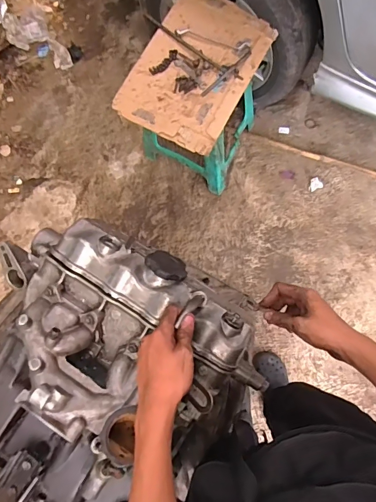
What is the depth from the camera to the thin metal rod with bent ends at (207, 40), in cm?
103.2
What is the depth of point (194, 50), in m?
1.018
